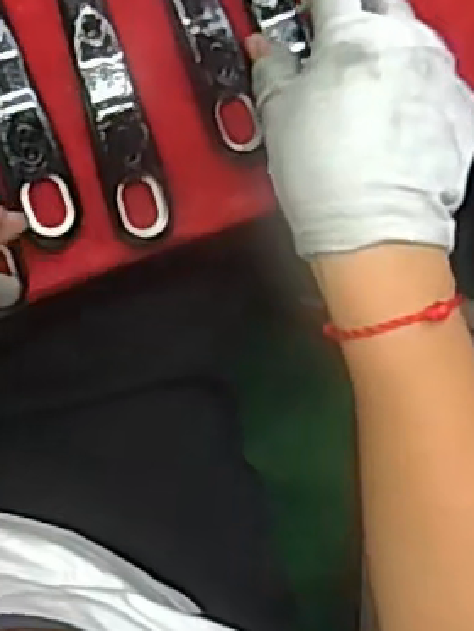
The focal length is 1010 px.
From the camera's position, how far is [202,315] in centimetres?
54.7

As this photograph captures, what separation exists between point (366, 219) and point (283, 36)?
120 mm

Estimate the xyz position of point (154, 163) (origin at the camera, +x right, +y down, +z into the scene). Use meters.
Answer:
(-0.038, -0.071, 0.462)

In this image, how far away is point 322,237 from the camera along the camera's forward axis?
40.3 centimetres

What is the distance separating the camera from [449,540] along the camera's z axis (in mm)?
407

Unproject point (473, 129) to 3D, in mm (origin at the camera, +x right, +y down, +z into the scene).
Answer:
(95, -77, 420)

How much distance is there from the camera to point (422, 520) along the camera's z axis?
41.2 centimetres

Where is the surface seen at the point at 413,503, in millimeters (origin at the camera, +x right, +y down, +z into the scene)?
(66, 70, 413)

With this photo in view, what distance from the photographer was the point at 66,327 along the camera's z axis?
0.538 m

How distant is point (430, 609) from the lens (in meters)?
0.415

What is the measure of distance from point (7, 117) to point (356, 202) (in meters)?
0.158

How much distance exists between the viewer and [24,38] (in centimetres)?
44.4

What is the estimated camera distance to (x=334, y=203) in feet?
1.313

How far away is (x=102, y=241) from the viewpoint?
468 mm

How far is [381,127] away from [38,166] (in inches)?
6.00
